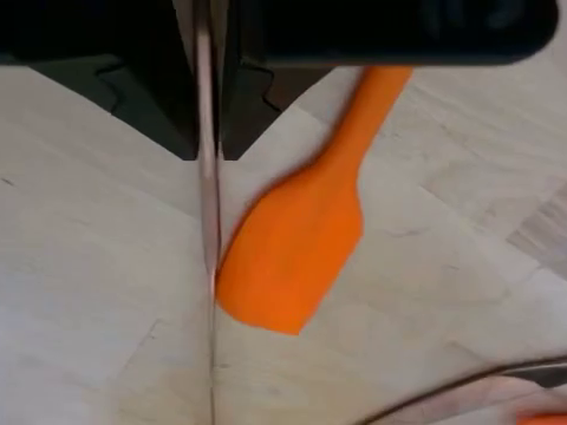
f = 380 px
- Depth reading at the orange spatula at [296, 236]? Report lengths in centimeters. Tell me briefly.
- Roughly 13 centimeters.
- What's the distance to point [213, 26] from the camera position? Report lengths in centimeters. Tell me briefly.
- Close to 10 centimeters.
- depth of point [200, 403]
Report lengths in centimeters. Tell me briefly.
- Point [200, 403] sits about 18 centimeters away.
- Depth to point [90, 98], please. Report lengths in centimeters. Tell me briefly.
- It's about 7 centimeters away.
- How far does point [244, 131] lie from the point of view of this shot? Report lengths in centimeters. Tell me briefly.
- Roughly 8 centimeters from the viewpoint.
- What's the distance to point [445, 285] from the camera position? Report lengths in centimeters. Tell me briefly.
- It's about 16 centimeters away.
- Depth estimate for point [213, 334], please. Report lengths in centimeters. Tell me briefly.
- I'd estimate 16 centimeters.
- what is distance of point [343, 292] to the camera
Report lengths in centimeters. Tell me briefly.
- The camera is 16 centimeters from point [343, 292].
